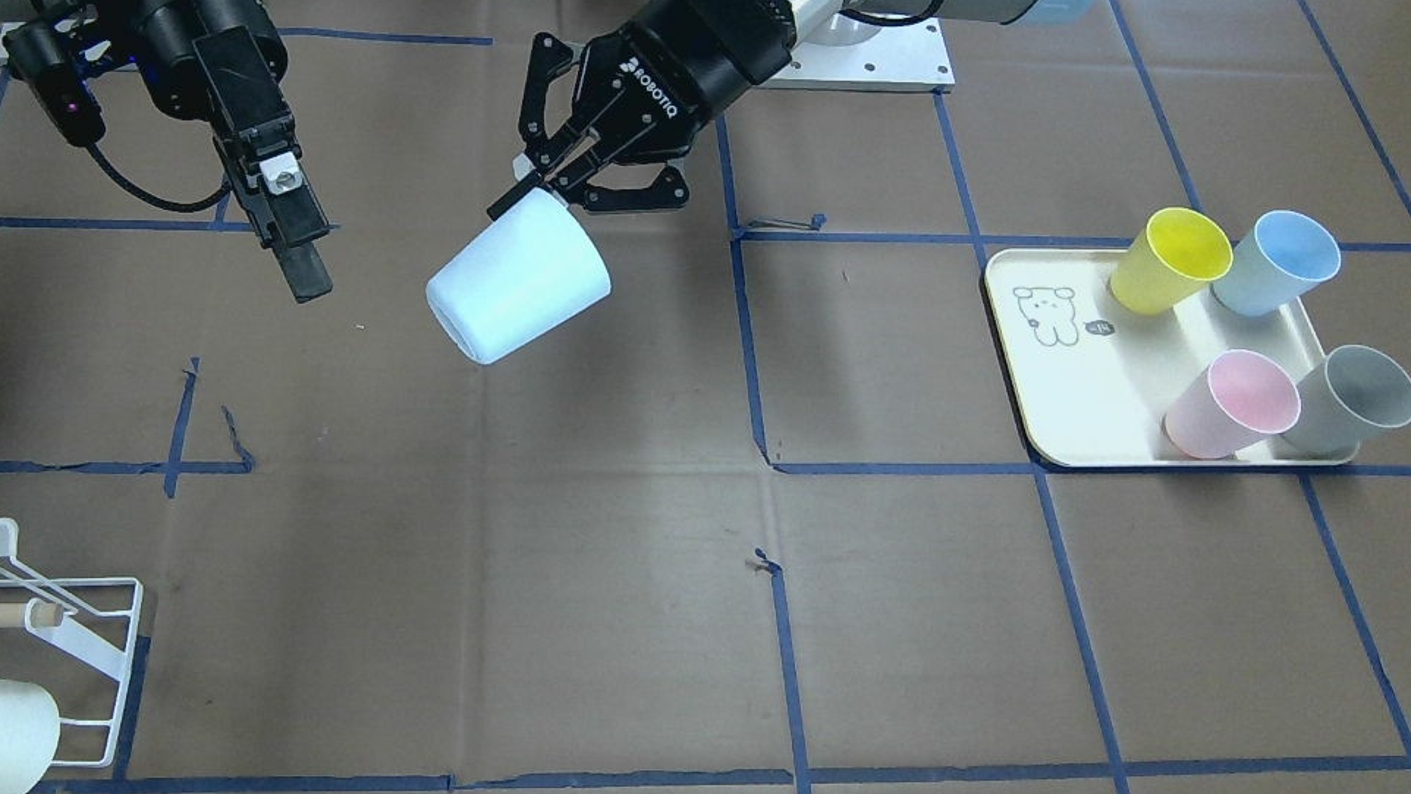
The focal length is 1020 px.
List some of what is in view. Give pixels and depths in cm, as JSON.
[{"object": "yellow plastic cup", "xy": [1182, 253], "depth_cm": 93.8}, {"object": "grey plastic cup", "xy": [1360, 389], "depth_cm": 87.6}, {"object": "wooden rack rod", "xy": [30, 612], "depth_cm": 60.7}, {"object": "pink plastic cup", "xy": [1243, 401], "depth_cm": 87.6}]
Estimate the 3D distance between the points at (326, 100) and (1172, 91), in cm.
89.9
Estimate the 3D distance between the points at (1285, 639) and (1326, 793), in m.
0.113
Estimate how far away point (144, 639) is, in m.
0.773
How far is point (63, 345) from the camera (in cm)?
89.7
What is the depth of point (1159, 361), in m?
0.939
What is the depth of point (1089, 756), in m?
0.766
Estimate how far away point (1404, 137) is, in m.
1.094
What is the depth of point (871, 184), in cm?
102.9
